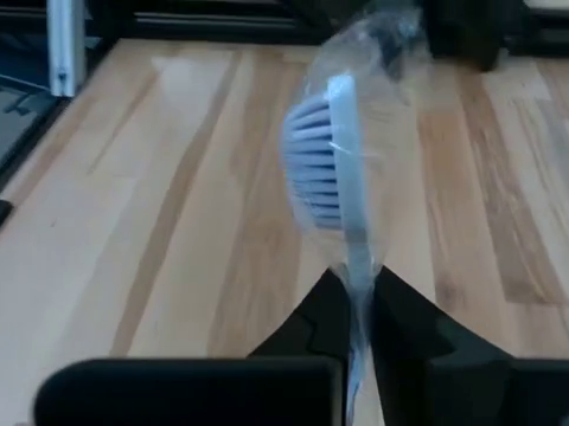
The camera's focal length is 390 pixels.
Give me the range from the camera to the spot at (4, 50). Use mm. Answer: 460 mm
I want to know how far the spot at (96, 296) is from the camera. Use mm. Answer: 251 mm
Which lies at a shorter distance from the camera: the spot at (251, 250) or the spot at (189, 88)? Answer: The spot at (251, 250)
Depth reading at the spot at (499, 19)? Use mm. Answer: 351 mm
Let me check the distance from the spot at (189, 88) to the spot at (251, 250). Use mm. Answer: 202 mm
From this vantage point, how far off is the spot at (68, 247)? Use mm. Answer: 276 mm
In this picture, how far from the camera is the spot at (154, 223)? Use mm. Answer: 284 mm
